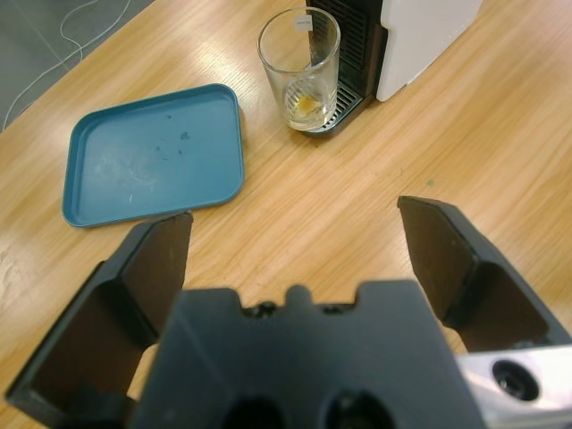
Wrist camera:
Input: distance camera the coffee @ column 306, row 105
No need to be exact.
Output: ~10 in
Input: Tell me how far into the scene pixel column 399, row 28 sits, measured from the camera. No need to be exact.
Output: ~9 in
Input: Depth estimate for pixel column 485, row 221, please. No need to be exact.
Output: ~11 in
